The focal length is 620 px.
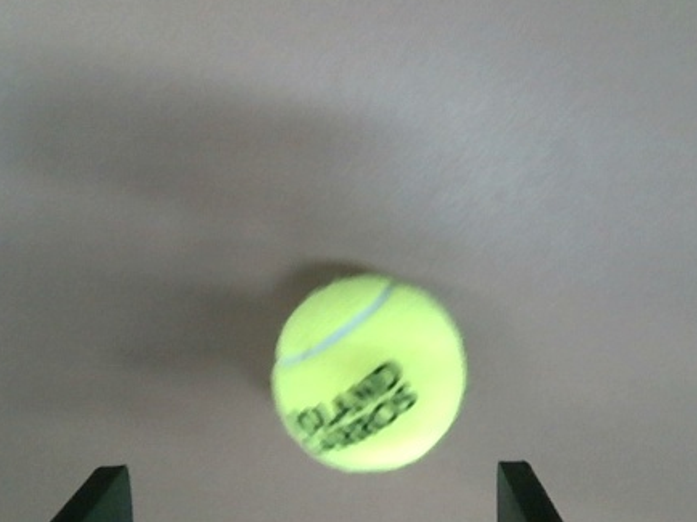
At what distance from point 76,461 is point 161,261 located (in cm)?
9.3

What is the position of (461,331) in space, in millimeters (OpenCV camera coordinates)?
(46, 29, 254)

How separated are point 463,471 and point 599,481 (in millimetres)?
60

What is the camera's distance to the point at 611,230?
9.78 inches

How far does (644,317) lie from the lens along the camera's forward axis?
25.5 cm

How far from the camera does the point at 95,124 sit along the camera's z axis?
9.28 inches

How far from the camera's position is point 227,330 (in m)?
0.252

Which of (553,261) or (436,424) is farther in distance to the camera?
(553,261)

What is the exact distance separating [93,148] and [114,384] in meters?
0.095

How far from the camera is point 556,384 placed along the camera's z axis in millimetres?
260

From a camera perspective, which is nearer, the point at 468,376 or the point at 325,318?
the point at 325,318

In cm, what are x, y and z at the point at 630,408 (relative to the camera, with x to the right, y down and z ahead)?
(12.0, 6.3, 26.2)

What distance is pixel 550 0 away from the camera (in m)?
0.232

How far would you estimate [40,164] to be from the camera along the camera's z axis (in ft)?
0.780

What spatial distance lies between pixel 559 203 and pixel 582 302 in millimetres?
43

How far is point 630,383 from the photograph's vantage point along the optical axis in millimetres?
260

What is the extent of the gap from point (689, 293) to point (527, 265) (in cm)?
7.0

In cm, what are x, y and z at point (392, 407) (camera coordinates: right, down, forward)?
(1.4, 4.6, 19.5)

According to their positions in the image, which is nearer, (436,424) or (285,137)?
(436,424)

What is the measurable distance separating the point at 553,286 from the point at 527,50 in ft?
0.308

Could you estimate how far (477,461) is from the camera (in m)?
0.265
